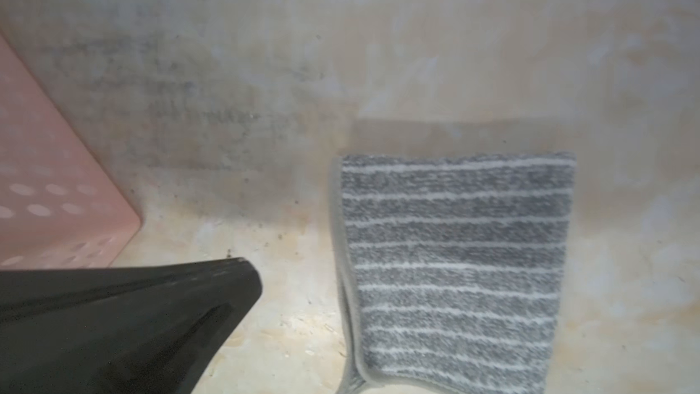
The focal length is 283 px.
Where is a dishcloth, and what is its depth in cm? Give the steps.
Location: (454, 277)
Edge pixels: (428, 386), (455, 159)
Size in the image = √((455 − 428)² + (386 − 159)²) = 229 px
Actual size ≈ 13.2 cm
Distance = focal length × actual size ÷ size in the image = 283 × 13.2 ÷ 229 = 16.3 cm
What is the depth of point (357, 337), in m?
0.18
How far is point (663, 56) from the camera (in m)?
0.13
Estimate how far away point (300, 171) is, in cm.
18.1
